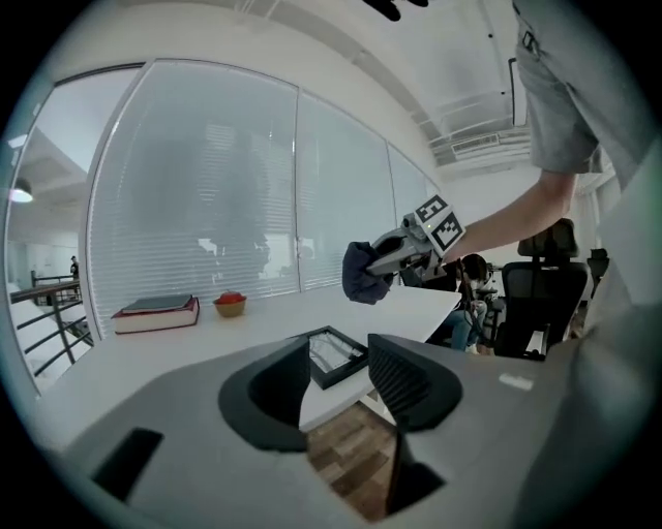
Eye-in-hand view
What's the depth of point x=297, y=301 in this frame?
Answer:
66.0 centimeters.
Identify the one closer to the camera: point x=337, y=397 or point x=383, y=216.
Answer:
Point x=337, y=397.
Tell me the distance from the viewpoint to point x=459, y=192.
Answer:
260.6 centimeters.
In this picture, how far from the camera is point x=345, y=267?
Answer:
30.3 centimeters.
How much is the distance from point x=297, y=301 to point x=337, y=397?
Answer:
51.2 centimeters.
